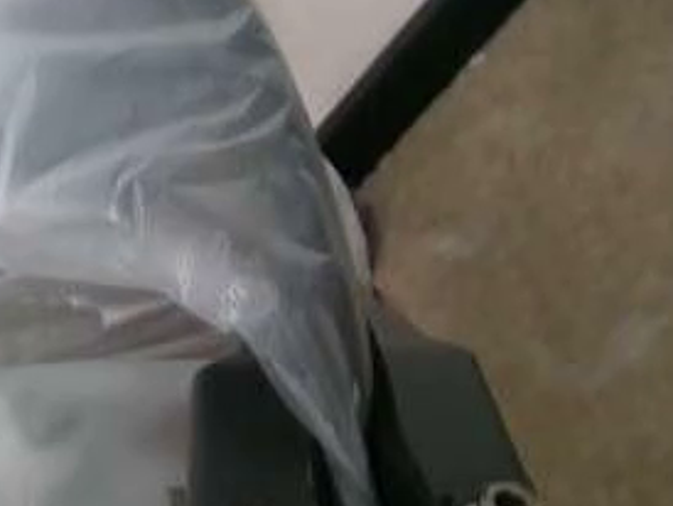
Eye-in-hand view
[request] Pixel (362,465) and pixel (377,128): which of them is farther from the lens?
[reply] pixel (377,128)
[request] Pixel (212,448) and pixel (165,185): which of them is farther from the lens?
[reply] pixel (165,185)
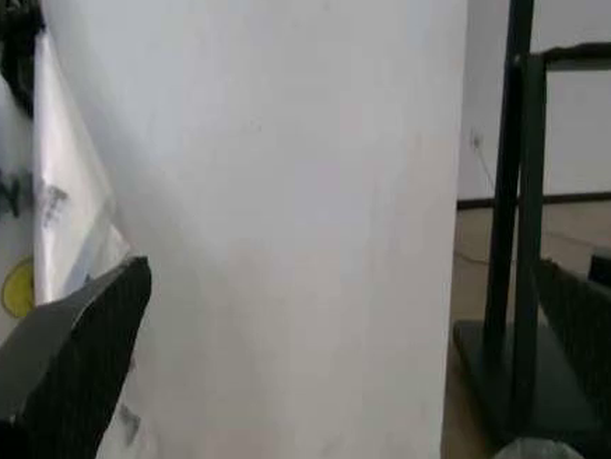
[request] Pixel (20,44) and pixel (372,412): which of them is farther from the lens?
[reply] pixel (372,412)
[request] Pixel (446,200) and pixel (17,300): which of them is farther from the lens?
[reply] pixel (446,200)
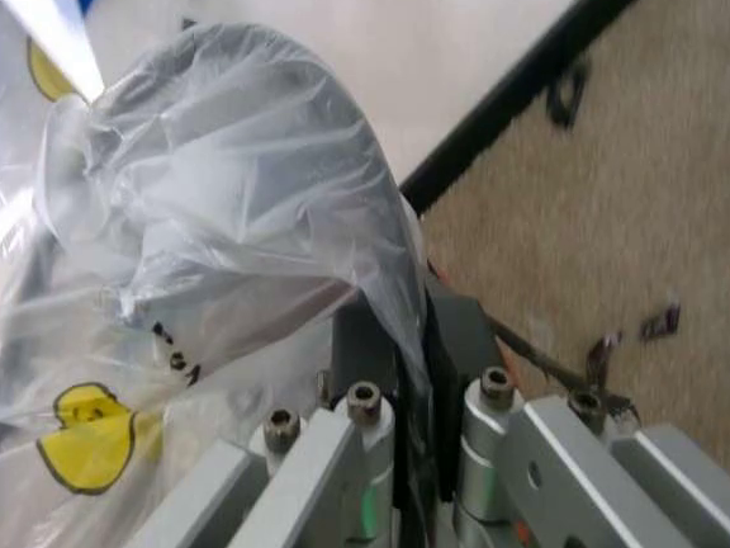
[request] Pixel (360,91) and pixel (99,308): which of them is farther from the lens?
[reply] pixel (360,91)
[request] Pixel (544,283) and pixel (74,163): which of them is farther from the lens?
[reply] pixel (544,283)
